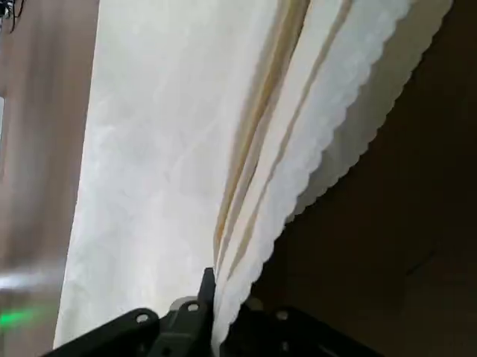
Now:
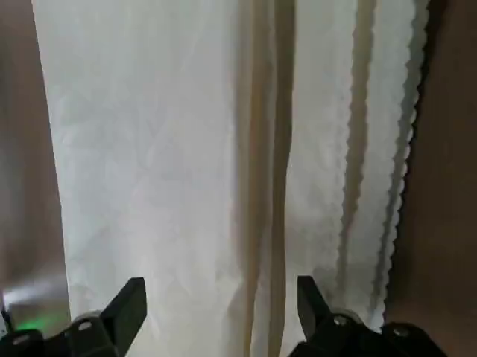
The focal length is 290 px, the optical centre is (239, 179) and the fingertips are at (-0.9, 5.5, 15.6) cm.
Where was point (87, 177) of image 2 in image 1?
[109, 178]
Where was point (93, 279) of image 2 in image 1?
[92, 278]
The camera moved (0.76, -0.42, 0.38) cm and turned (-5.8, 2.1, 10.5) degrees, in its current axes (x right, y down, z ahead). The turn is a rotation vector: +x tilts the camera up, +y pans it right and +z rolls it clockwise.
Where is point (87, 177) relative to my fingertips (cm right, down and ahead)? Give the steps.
In image 1: (109, 178)
Lens distortion: small
Without the rotation = (109, 178) rotated by (5.8, -2.1, -10.5) degrees = (95, 174)
Shift in x = 95 - 87 = 8 px, too small to triangulate
Estimated depth: about 31.8 cm
Right of the camera: about -16.8 cm
Down from the camera: about -0.3 cm
From the fingertips = (right, down, depth) - fingertips = (-16.8, -0.3, 31.8) - (-0.9, 5.5, 15.6) = (-15.9, -5.8, 16.2) cm
Between the fingers? no
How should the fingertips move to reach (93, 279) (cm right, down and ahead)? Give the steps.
In image 1: (92, 278)
Lens distortion: small
Without the rotation = (92, 278) rotated by (5.8, -2.1, -10.5) degrees = (101, 273)
Shift in x = 101 - 93 = 8 px, too small to triangulate
Estimated depth: about 34.5 cm
Right of the camera: about -17.6 cm
Down from the camera: about 12.0 cm
From the fingertips = (right, down, depth) - fingertips = (-17.6, 12.0, 34.5) - (-0.9, 5.5, 15.6) = (-16.7, 6.5, 18.9) cm
Between the fingers? no
